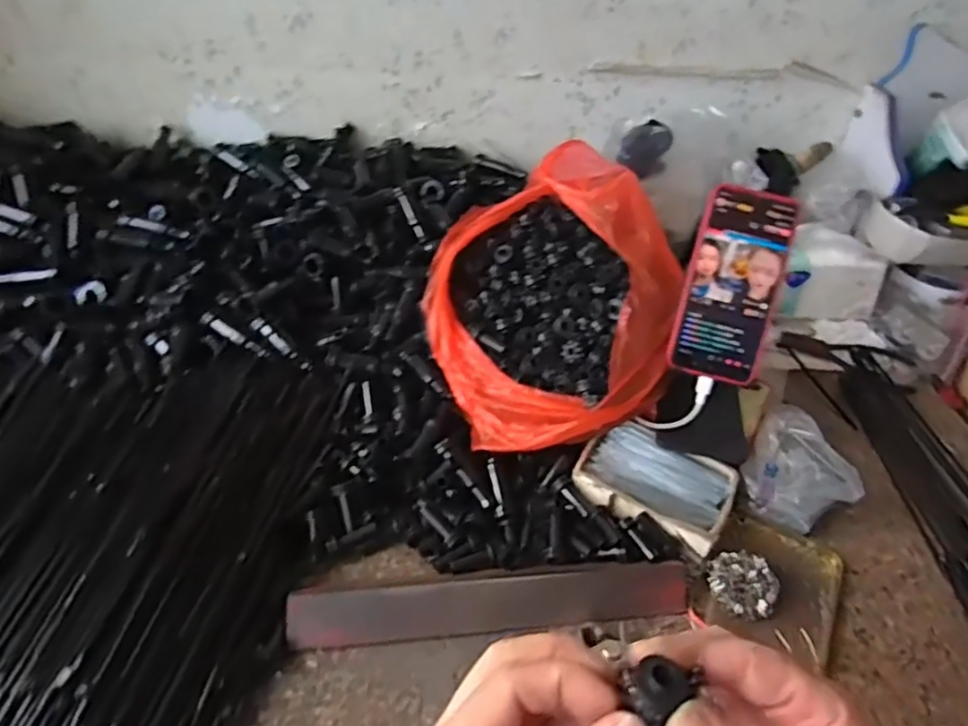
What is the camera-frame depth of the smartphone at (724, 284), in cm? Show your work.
Opposite edges: (756, 190), (708, 378)
Physical span parallel to the image plane ≈ 16.5 cm
Apparent span = sqrt((756 - 708)^2 + (378 - 190)^2) = 194 px
Focal length ≈ 650 px
Depth = focal length * physical span / apparent span = 650 * 16.5 / 194 = 55.3 cm
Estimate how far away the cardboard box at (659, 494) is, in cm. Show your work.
Opposite edges: (585, 448), (727, 518)
Physical span parallel to the image plane ≈ 13.5 cm
Apparent span = sqrt((727 - 585)^2 + (518 - 448)^2) = 158 px
Depth = focal length * physical span / apparent span = 650 * 13.5 / 158 = 55.5 cm
